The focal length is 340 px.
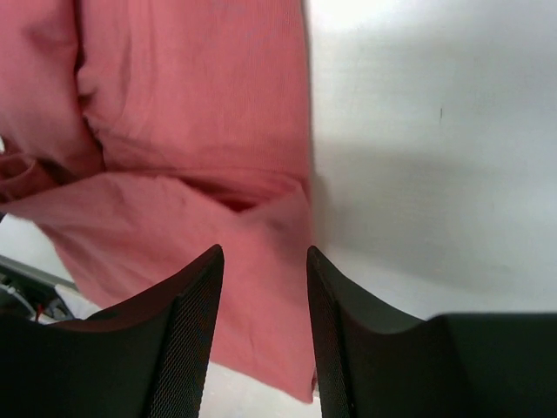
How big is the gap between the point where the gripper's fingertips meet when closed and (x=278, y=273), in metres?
0.05

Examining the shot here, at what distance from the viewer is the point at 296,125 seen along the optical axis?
14.1 cm

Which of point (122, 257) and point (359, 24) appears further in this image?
point (122, 257)

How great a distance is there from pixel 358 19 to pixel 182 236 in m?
0.15

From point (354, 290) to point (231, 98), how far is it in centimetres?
9.4

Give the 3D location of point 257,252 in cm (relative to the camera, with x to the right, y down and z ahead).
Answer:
(-1.2, 2.1, 19.1)

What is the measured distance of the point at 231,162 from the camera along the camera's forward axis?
6.37 inches

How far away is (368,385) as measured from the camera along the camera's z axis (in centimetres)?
5.7

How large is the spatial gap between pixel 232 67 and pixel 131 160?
0.286 feet

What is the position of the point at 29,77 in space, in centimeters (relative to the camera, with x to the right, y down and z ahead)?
(-11.8, -6.5, 16.0)

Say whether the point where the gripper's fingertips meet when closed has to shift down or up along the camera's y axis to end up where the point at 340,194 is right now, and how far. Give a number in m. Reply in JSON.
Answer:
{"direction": "up", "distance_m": 0.026}

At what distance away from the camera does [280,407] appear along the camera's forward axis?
337 millimetres

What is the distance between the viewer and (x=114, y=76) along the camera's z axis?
0.16 m

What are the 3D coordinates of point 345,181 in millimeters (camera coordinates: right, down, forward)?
(30, -15, 155)

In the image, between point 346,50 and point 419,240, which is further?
point 419,240

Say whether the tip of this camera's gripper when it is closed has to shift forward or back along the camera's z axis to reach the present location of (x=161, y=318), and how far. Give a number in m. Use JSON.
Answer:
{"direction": "back", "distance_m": 0.077}

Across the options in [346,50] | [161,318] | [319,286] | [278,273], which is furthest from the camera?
[278,273]

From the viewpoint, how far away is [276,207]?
0.16m

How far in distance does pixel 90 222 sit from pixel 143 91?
0.10 m

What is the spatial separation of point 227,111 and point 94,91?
0.07m

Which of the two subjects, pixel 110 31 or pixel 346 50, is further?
pixel 110 31

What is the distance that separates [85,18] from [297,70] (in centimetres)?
10.2

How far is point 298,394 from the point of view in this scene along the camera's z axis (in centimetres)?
26.7

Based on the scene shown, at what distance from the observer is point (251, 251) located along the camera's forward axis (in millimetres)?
192

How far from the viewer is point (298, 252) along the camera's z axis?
0.591 ft

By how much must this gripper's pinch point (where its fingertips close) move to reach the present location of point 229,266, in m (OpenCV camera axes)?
(-0.024, 0.016, 0.059)

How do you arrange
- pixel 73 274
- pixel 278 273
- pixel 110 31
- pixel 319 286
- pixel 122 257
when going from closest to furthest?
pixel 319 286, pixel 110 31, pixel 278 273, pixel 122 257, pixel 73 274
